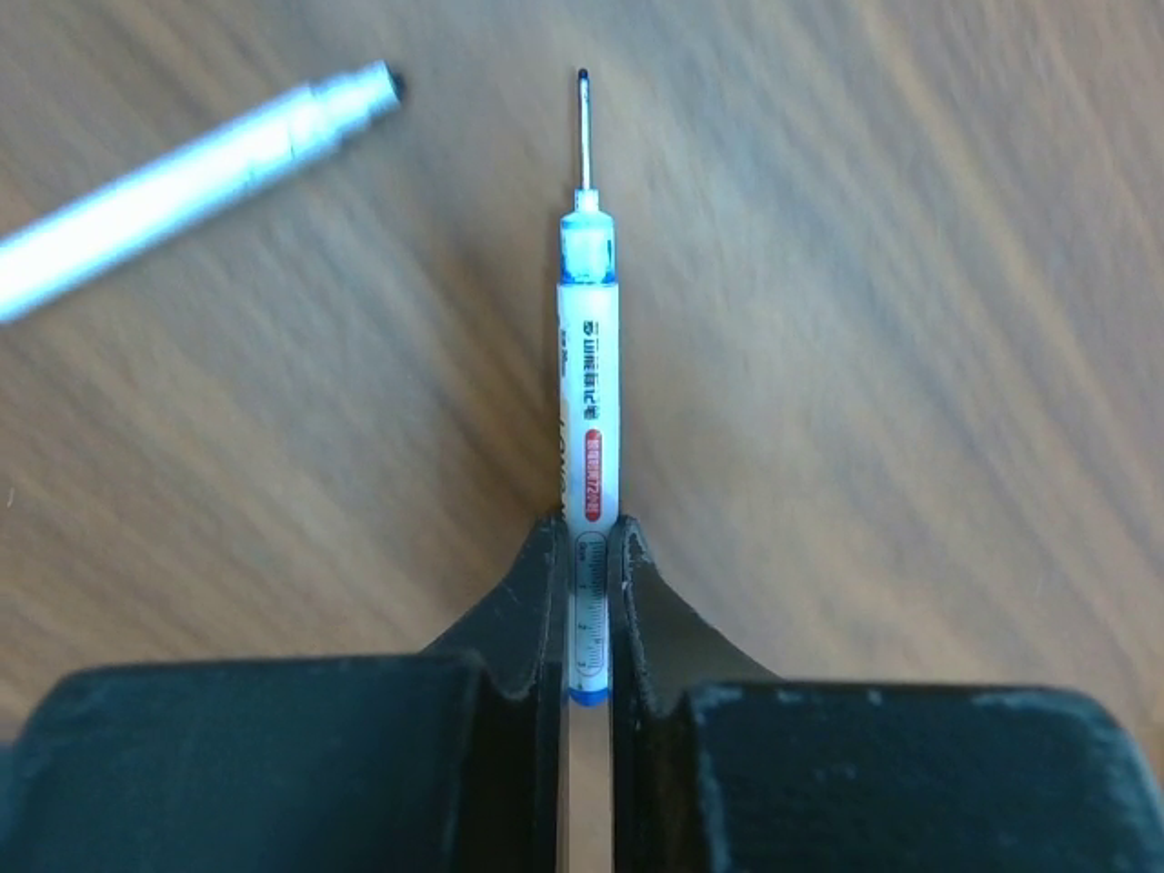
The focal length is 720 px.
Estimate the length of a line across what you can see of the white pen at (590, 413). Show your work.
True size ≈ 12.5 cm
Endpoints: (582, 70), (597, 702)
Size in pixels = √((597 − 582)² + (702 − 70)²) = 632 px
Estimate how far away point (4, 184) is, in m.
0.120
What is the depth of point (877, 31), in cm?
12.4
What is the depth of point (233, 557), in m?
0.152
